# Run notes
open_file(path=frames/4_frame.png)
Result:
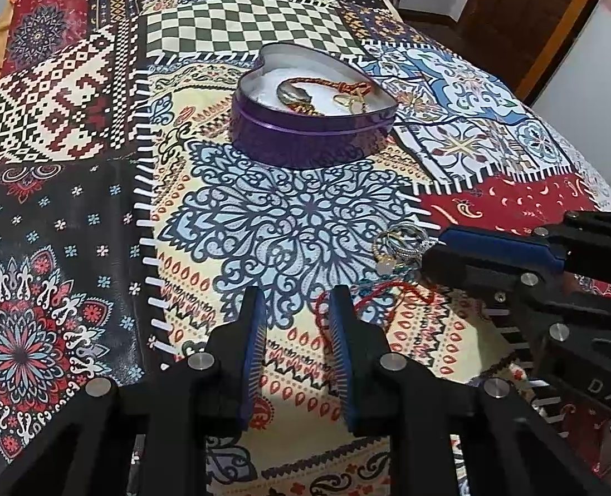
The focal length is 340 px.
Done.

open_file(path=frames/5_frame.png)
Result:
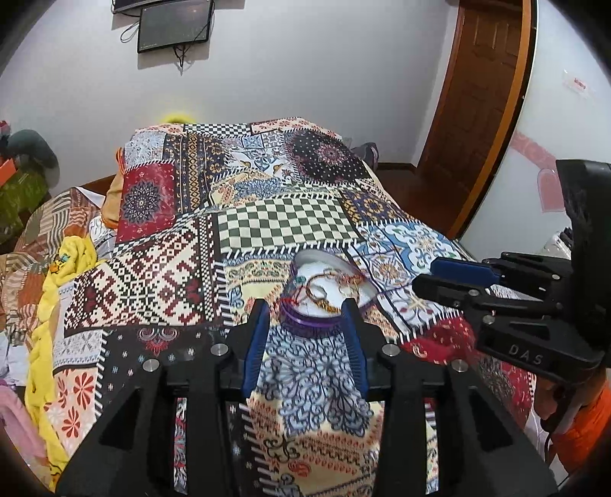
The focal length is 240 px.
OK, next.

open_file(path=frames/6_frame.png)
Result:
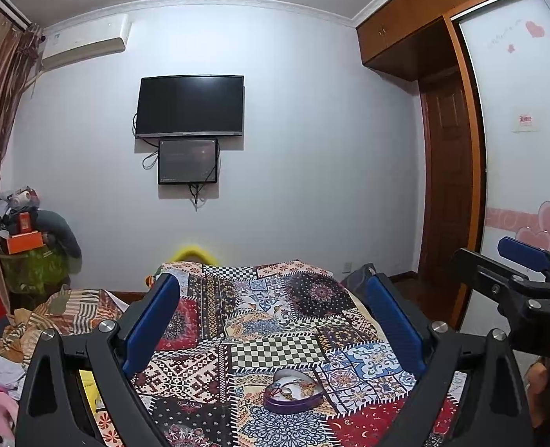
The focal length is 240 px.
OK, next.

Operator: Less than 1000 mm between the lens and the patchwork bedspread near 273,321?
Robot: Yes.
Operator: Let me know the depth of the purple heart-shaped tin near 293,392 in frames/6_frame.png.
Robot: 346 mm.
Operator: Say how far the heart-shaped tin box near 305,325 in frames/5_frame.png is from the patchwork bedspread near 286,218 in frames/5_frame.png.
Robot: 188 mm.
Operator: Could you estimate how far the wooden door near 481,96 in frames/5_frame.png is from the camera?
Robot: 1149 mm.
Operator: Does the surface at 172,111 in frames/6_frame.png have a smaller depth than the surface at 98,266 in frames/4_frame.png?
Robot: No.
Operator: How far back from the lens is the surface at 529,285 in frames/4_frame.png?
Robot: 101 mm.
